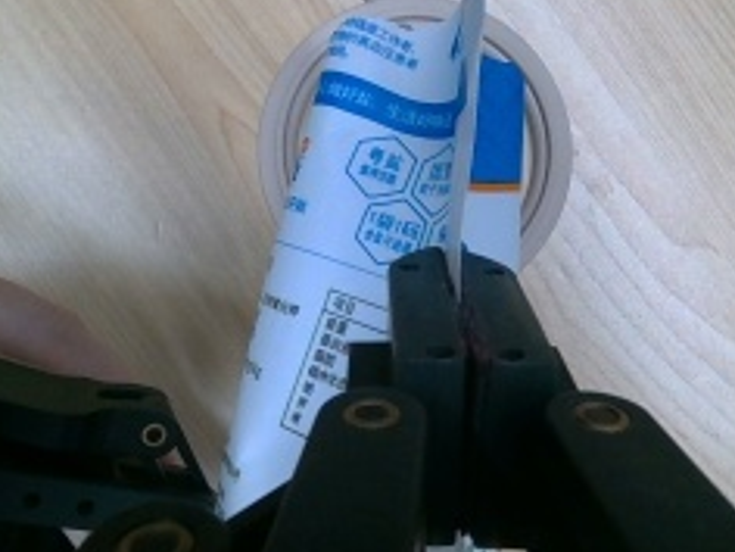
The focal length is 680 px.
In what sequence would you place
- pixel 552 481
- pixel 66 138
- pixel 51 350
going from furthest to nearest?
pixel 66 138
pixel 51 350
pixel 552 481

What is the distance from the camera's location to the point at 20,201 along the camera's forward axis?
257 mm

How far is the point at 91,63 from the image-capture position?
259mm

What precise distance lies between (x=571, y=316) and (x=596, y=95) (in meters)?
0.09

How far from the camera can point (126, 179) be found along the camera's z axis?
10.18 inches

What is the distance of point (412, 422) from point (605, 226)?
21.7cm

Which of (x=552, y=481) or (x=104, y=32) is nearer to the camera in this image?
(x=552, y=481)

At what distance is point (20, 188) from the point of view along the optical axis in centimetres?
25.7

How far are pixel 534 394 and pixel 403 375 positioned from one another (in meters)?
0.02

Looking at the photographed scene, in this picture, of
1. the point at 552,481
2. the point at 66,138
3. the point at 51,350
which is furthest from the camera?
the point at 66,138

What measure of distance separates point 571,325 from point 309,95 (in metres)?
0.15

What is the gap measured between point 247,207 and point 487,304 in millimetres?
179

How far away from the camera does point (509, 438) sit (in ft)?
0.27

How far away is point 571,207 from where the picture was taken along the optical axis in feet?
0.87

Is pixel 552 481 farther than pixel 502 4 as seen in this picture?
No

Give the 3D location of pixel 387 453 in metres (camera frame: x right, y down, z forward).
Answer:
(0.002, 0.018, 0.067)

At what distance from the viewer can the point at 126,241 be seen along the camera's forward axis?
258mm

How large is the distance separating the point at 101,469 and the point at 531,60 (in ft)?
0.46

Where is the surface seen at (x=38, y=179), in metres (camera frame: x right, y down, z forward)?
(-0.123, -0.036, 0.258)

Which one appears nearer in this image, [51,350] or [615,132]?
[51,350]

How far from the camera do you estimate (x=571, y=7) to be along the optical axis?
0.873 ft

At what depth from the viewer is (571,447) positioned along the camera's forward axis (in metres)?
0.07

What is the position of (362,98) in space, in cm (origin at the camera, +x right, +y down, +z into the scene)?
(-0.1, -3.8, 14.5)
